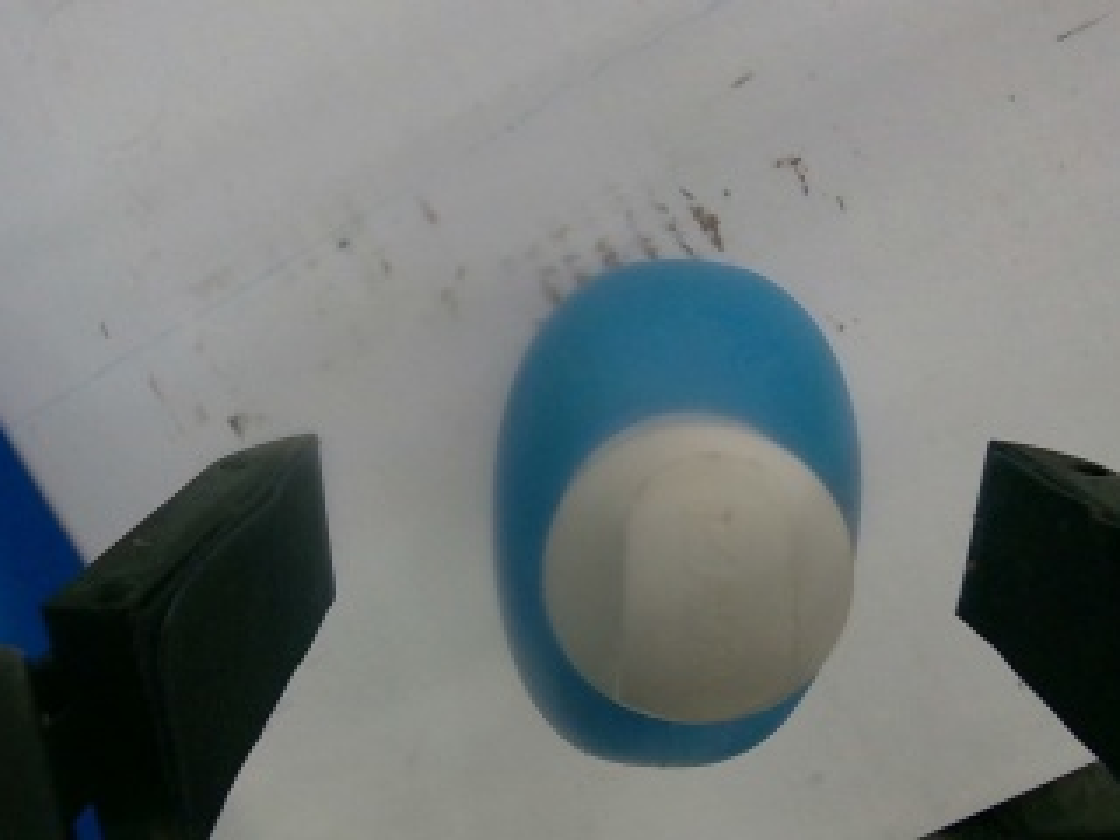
need width of the white cap located at (698, 568)
Report lengths in centimeters.

3.1 centimetres

The white cap located at (698, 568) — depth, in centimeters?

6.9 centimetres

